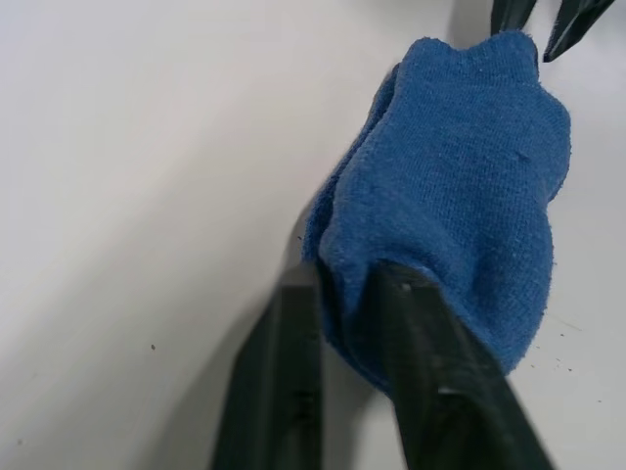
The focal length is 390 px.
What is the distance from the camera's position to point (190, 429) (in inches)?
3.67

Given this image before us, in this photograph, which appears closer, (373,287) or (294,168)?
(373,287)

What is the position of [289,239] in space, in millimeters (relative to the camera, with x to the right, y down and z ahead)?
(-7, 2, 125)

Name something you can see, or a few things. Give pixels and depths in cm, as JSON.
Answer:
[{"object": "socks", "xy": [460, 186], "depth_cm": 11.3}]

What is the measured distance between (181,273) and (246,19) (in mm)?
135

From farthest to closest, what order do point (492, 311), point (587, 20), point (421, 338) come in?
point (587, 20) > point (492, 311) > point (421, 338)

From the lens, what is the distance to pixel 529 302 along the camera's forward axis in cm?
9.5

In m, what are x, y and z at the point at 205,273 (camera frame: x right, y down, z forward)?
(-0.031, 0.012, 0.114)

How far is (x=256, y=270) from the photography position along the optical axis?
11.7 cm

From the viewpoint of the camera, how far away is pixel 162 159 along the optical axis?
0.432ft

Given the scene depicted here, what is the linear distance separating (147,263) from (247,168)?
0.05 metres

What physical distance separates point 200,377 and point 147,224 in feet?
0.16

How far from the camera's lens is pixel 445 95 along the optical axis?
140 millimetres

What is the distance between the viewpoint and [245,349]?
72 mm

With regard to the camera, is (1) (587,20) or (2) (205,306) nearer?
(2) (205,306)

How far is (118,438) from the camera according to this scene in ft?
0.29

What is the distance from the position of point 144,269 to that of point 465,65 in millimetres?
138

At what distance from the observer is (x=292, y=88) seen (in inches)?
6.47
